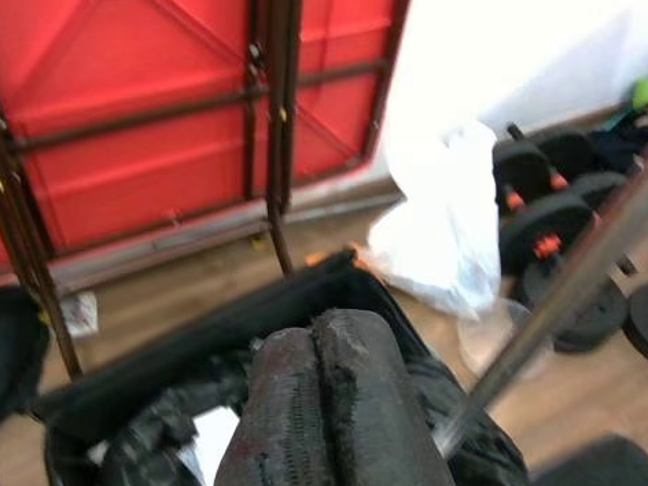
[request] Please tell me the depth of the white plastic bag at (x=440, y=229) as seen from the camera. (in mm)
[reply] 1005 mm or so.
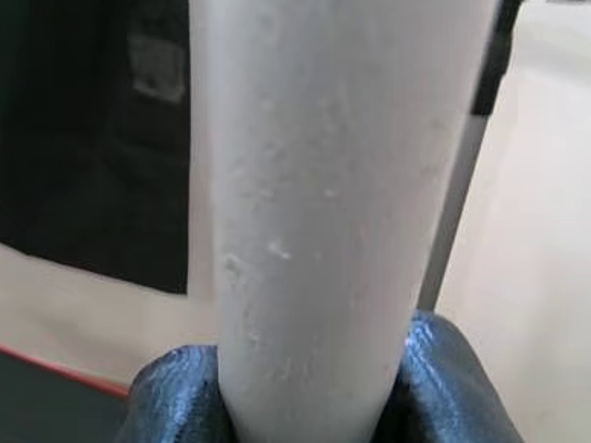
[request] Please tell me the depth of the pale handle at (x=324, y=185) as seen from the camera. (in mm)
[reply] 54 mm or so.
